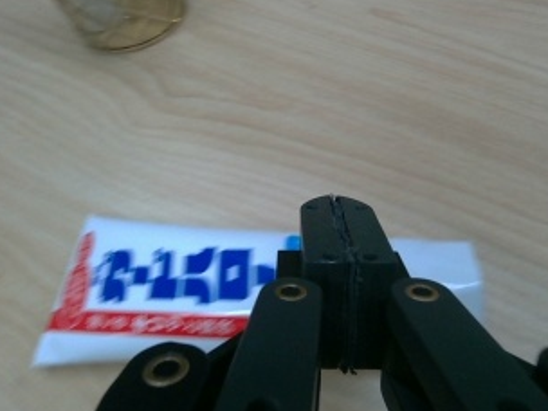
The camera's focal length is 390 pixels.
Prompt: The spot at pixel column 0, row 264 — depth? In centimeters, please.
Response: Looks like 18.1 centimeters.

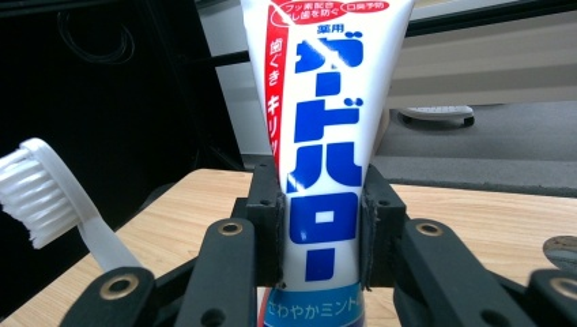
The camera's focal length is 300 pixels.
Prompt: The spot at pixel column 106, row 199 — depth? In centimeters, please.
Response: Looks like 106.6 centimeters.

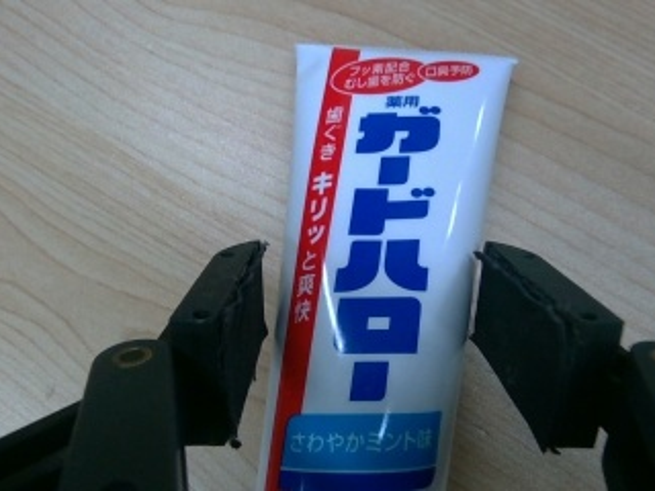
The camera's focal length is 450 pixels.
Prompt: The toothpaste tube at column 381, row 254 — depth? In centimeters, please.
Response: Looks like 10.3 centimeters.

